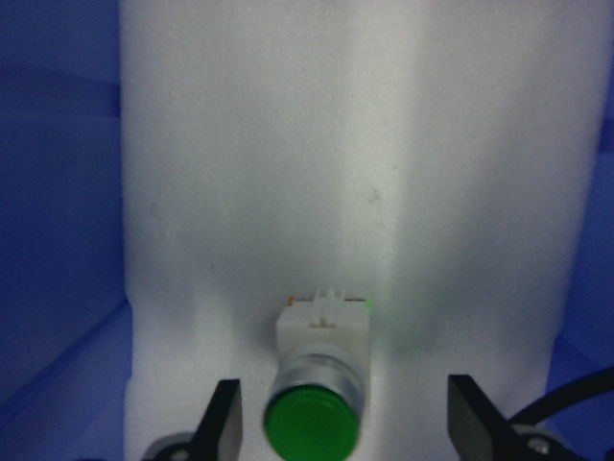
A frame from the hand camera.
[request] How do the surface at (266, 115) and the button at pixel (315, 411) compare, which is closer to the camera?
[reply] Pretty sure it's the button at pixel (315, 411).
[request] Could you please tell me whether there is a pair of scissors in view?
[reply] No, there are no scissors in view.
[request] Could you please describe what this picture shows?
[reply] A green-topped push-button-like part with a silvery collar and a white base sits on a pale surface with blue sides around it, while dark gripper fingers reach in from the bottom edge.
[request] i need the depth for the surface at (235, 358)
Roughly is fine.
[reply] I'd estimate 20 centimetres.
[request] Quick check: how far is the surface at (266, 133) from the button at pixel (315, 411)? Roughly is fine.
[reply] roughly 11 centimetres
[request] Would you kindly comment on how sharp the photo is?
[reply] The photo is somewhat soft and grainy, with the nearest parts looking blurry.
